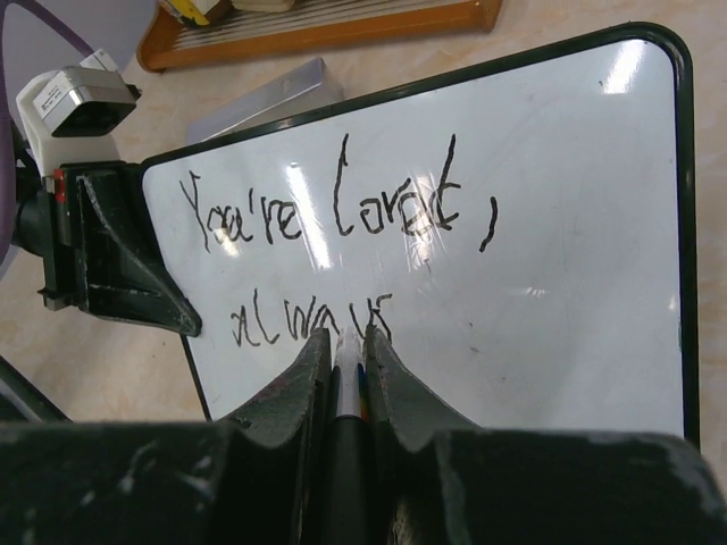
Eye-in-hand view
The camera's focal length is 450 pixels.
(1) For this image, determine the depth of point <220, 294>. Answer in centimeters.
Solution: It's about 28.5 cm away.
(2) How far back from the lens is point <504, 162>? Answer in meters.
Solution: About 0.189 m from the camera.
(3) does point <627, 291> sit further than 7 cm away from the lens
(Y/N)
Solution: Y
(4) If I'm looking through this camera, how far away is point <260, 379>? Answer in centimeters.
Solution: It's roughly 29.1 cm from the lens.
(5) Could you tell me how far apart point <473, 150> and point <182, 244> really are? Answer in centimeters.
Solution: Approximately 19.4 cm.
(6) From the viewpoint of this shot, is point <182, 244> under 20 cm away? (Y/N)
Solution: N
